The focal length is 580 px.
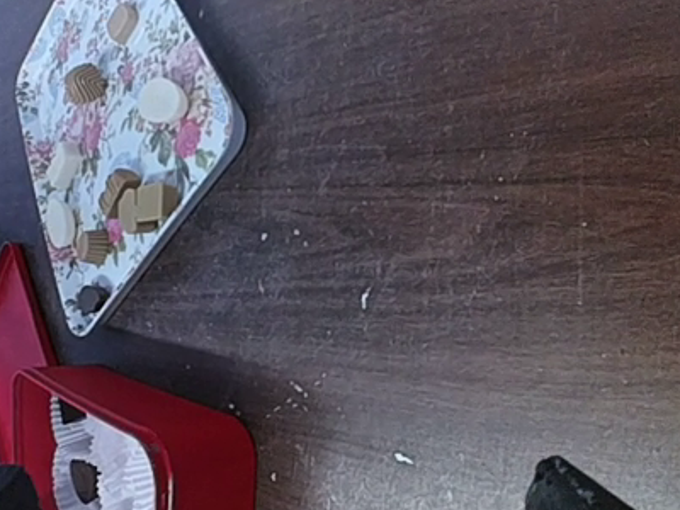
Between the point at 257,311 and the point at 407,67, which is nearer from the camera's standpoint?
the point at 407,67

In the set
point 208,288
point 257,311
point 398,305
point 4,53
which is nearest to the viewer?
point 398,305

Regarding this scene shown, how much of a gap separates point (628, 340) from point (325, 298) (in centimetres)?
13.1

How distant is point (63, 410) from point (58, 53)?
1.012 feet

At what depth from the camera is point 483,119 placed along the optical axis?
0.695 feet

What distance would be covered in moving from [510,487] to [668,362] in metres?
0.073

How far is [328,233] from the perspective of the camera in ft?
0.842

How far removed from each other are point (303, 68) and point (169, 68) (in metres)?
0.113

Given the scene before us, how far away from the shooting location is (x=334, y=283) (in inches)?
10.00

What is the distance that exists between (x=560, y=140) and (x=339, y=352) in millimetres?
127

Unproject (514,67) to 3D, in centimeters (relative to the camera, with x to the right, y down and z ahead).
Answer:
(6.7, -6.9, 20.4)

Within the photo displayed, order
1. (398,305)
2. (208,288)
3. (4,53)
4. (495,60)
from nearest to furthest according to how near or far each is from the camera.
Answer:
(495,60), (398,305), (208,288), (4,53)

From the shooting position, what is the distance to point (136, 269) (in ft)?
1.070

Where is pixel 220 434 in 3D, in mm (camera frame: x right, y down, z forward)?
(-56, 88, 268)

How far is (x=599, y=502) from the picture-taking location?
81mm

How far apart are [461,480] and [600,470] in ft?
0.181

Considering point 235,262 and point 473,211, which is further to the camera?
point 235,262

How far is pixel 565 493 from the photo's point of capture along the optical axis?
8.8 centimetres

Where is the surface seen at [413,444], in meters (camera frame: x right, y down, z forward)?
(0.031, 0.077, 0.225)

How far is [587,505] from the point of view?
0.266 ft

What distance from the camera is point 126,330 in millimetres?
357

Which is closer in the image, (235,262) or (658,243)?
(658,243)

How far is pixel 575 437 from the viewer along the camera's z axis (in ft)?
0.607
